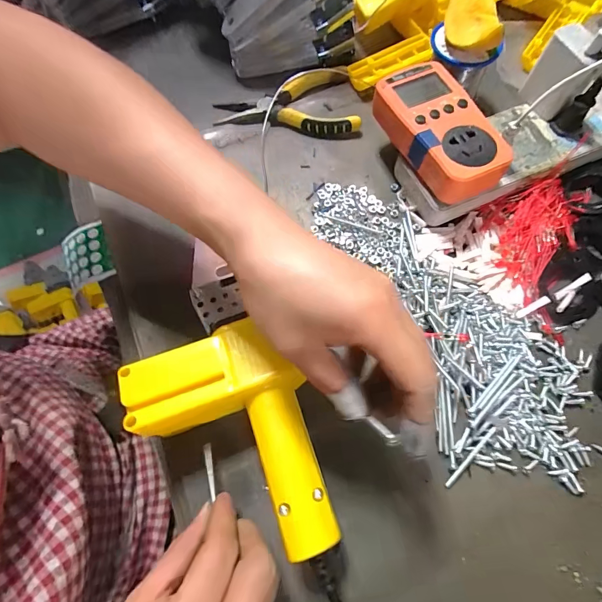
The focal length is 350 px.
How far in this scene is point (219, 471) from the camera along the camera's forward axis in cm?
25.8

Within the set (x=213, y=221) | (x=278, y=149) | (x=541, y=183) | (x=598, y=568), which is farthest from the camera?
(x=278, y=149)

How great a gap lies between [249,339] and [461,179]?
19.9 centimetres

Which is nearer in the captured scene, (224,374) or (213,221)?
(213,221)

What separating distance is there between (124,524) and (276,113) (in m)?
0.40

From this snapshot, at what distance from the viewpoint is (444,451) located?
253mm

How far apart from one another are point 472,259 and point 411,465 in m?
0.17

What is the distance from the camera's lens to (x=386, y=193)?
350 millimetres

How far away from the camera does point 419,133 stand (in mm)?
279

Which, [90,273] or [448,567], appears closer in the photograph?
[448,567]

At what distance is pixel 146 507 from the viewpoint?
1.021ft

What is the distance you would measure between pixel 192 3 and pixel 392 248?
1.405ft

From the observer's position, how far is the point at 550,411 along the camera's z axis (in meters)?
0.26

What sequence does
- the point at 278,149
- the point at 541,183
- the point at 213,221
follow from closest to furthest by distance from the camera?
the point at 213,221 → the point at 541,183 → the point at 278,149

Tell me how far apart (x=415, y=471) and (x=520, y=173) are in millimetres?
265

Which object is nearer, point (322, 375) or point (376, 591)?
point (322, 375)

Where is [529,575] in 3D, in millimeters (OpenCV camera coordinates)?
(151, 181, 227)

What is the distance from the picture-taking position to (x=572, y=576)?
22.4cm

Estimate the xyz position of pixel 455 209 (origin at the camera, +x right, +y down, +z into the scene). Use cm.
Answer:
(13.3, -7.9, 29.7)

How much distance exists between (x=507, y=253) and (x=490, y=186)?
58mm

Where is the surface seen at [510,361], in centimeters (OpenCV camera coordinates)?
(16.0, 4.6, 26.1)

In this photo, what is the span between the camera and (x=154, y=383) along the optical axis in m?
0.23

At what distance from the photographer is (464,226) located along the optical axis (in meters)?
0.31
